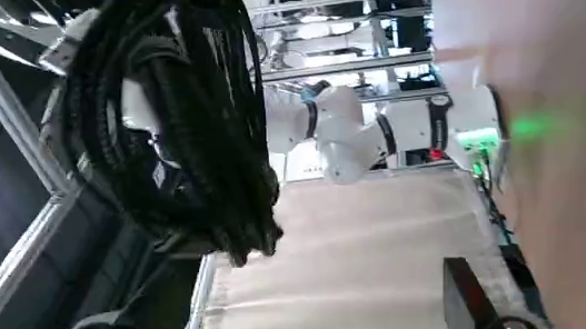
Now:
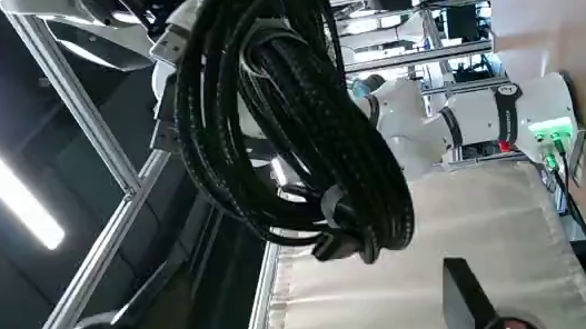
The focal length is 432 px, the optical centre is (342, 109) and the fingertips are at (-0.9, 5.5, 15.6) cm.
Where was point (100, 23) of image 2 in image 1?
[16, 23]
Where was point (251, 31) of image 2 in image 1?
[136, 48]
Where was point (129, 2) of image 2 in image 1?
[45, 4]
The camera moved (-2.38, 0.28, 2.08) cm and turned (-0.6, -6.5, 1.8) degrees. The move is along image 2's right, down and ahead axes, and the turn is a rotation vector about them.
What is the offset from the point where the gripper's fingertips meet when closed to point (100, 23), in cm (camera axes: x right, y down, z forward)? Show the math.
Match in image 1: (16, 23)
Lens distortion: small
Corrected for the turn = (16, 23) rotated by (0.6, 6.5, -1.8) degrees = (84, 34)
Disparity in x = 84 - 100 = -16 px
Pixels from centre = 84 - 342 = -258 px
Depth = (focal length * move right - pixels from centre * move ahead) / disparity = (432 * (-2.38) - (-258) * 2.08) / (-16) = (-1028.16 - (-536.64)) / (-16) = -491.52 / (-16) = 30.7 cm
Right of the camera ≈ -17.3 cm
Down from the camera ≈ -6.2 cm
Offset = (right, down, depth) - fingertips = (-17.3, -6.2, 30.7) - (-0.9, 5.5, 15.6) = (-16.4, -11.7, 15.1) cm
Between the fingers? no
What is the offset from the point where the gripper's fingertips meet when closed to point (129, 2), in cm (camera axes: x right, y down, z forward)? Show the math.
Match in image 1: (45, 4)
Lens distortion: small, but the shift is too small to rely on once the turn is undone
Depth ≈ 26.2 cm
Right of the camera ≈ -13.1 cm
Down from the camera ≈ -6.6 cm
Offset = (right, down, depth) - fingertips = (-13.1, -6.6, 26.2) - (-0.9, 5.5, 15.6) = (-12.2, -12.1, 10.6) cm
Between the fingers? no
